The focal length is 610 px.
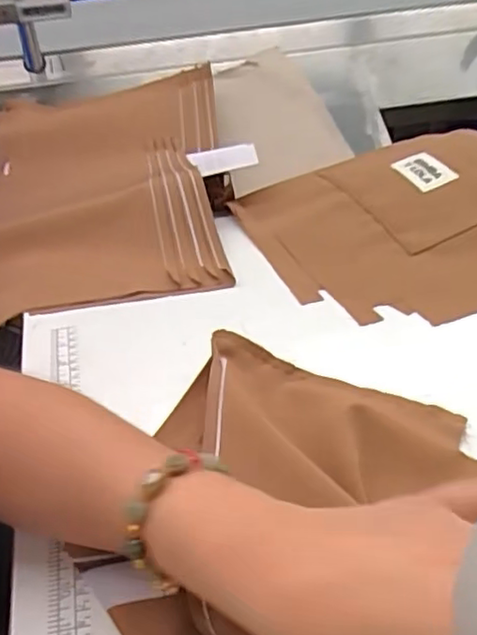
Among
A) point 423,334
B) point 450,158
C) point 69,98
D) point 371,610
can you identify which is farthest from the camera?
point 69,98

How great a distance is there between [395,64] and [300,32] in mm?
147

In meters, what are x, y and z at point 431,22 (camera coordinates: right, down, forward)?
(0.285, -0.427, 1.024)

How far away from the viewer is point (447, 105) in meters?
0.956

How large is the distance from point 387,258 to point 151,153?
358 millimetres

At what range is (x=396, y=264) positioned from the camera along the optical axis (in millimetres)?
565

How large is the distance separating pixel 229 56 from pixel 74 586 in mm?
831

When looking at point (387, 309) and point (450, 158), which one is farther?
point (450, 158)

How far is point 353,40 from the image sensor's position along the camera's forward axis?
101.9cm

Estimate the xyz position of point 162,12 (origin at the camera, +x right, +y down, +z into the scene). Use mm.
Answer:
(-143, -545, 1239)

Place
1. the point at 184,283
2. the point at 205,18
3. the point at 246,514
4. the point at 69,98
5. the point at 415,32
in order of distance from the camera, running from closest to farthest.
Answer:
the point at 246,514 < the point at 184,283 < the point at 69,98 < the point at 415,32 < the point at 205,18

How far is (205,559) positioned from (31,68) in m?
0.870

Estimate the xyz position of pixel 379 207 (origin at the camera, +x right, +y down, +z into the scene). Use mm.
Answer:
(134, -99, 617)

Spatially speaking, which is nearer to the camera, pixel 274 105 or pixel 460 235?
pixel 460 235

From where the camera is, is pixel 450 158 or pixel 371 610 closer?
pixel 371 610

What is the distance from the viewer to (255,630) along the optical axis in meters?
0.227

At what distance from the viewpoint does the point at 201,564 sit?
0.764 feet

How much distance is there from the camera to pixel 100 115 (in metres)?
0.835

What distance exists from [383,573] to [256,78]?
32.61 inches

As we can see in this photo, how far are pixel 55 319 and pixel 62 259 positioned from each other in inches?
3.74

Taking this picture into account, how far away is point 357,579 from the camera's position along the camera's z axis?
21.8 centimetres

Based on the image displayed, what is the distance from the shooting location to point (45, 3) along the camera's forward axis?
871mm

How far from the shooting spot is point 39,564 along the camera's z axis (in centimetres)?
32.7
